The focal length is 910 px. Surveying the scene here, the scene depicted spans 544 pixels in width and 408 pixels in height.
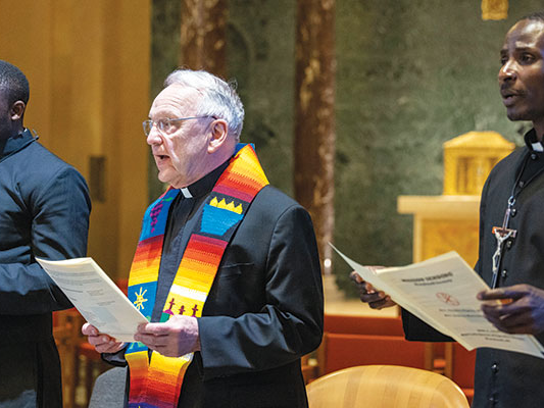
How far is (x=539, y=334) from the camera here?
194 cm

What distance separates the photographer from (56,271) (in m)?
2.18

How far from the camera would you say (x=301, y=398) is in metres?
2.52

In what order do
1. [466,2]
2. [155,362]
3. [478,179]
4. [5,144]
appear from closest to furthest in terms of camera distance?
[155,362]
[5,144]
[478,179]
[466,2]

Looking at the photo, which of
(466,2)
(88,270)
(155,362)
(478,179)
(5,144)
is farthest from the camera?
(466,2)

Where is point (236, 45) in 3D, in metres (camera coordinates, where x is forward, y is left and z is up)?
(12.95, 0.51, 2.27)

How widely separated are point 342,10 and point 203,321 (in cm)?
1101

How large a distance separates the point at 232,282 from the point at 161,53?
1041cm

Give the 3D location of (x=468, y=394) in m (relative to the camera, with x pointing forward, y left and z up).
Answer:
(4.79, -1.04, -1.01)

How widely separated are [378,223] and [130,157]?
3768 millimetres

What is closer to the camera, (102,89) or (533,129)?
(533,129)

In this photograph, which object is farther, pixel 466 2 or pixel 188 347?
pixel 466 2

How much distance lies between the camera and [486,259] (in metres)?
2.35

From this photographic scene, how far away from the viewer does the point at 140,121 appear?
1132 centimetres

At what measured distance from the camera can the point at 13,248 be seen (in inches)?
121

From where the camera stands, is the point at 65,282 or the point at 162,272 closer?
the point at 65,282

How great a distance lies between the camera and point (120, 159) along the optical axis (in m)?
11.2

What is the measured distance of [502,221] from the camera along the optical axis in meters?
2.29

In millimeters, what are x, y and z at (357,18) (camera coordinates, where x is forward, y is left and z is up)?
(12901, -1221, 2639)

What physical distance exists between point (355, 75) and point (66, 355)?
803cm

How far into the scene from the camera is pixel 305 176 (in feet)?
35.7

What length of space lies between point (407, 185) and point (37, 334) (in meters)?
10.2

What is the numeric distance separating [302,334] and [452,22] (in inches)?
433
